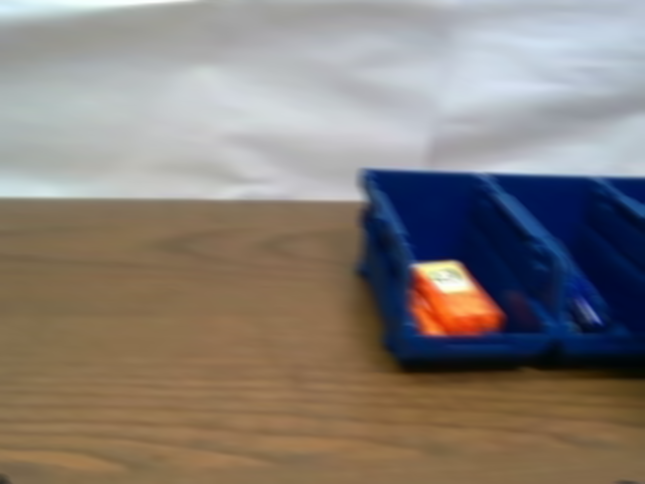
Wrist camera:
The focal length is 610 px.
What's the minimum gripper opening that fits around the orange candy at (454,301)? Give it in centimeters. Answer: 5.1 cm
